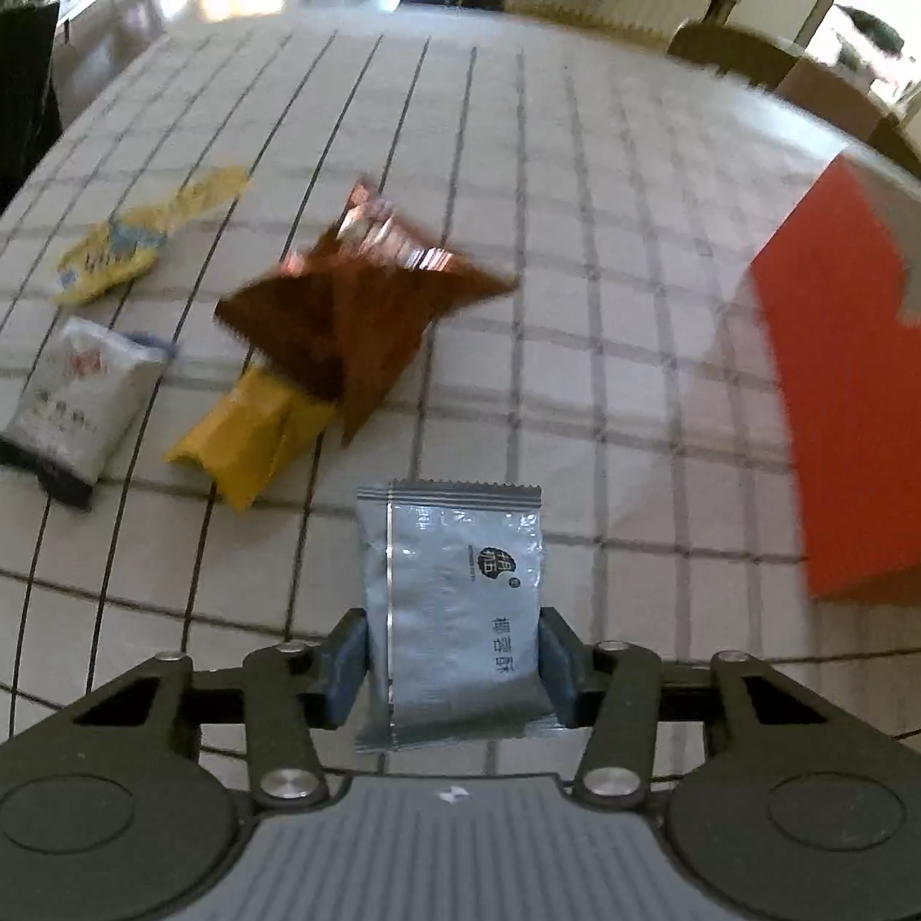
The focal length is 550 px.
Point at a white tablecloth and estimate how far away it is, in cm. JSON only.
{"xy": [605, 309], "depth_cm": 25.2}
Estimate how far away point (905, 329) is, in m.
0.16
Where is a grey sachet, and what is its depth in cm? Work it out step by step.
Pixel: (458, 611)
Endpoints: (438, 482), (457, 740)
Apparent size = sqrt((457 - 438)^2 + (740 - 482)^2) = 259 px
Physical size: about 6.5 cm
Depth = focal length * physical size / apparent size = 550 * 6.5 / 259 = 13.8 cm
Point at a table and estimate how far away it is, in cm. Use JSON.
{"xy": [605, 368], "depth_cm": 24.0}
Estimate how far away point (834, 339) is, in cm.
20.7
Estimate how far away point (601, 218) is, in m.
0.28
